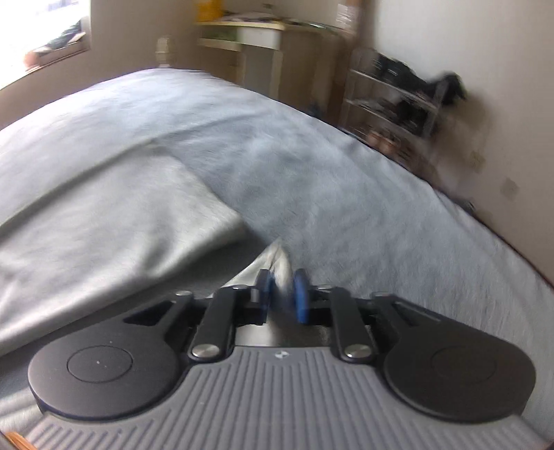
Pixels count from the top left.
The depth gap between pixel (453, 368) and the farther pixel (330, 273) is 18.3 cm.
The distance from pixel (207, 8) to pixel (222, 306) is 174.6 cm.
The camera depth at pixel (259, 216) is 27.7 cm.
